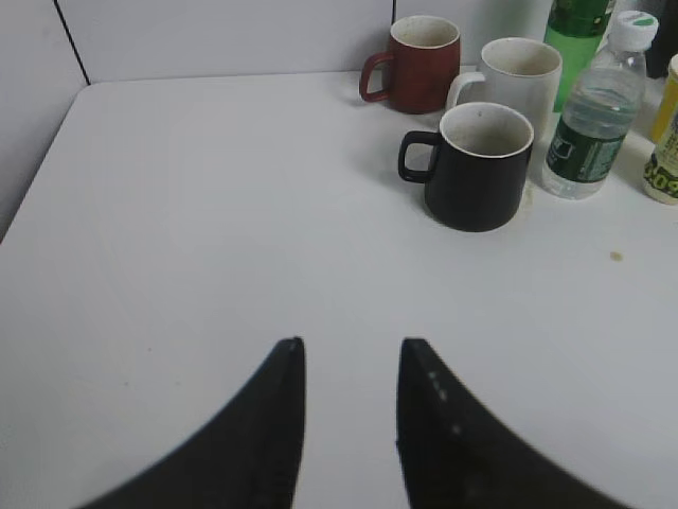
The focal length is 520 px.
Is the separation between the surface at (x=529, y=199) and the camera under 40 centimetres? nope
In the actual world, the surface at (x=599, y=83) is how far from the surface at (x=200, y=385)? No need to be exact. 40 centimetres
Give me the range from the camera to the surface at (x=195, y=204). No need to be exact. 52 centimetres
